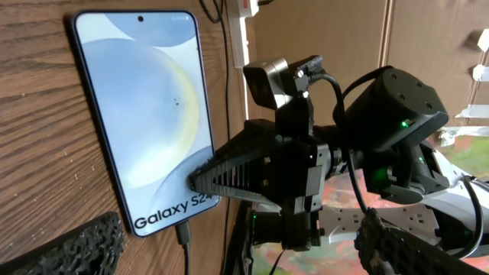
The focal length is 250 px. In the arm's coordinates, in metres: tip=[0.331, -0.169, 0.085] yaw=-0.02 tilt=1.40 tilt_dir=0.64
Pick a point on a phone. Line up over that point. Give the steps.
Phone: pixel (138, 53)
Spot straight below the gripper: (32, 215)
Offset right in the image ≈ 0.031 m
Offset up in the image ≈ 0.099 m
Image right, in the arm's axes = (cos(yaw), sin(yaw)) = (cos(-0.02), sin(-0.02)) = (1.000, -0.020)
Image up, in the arm's axes = (-sin(yaw), cos(yaw)) = (0.020, 1.000)
Move = offset right × image right + offset up × image up = 0.031 × (1.000, -0.020) + 0.099 × (0.020, 1.000) = (0.033, 0.098) m
New position = tip + move = (0.331, -0.169) + (0.033, 0.098) = (0.364, -0.071) m
Distance to move = √(0.033² + 0.098²) = 0.103 m
Lined up before the move (within 0.02 m)? 0.103 ≥ 0.02, so no
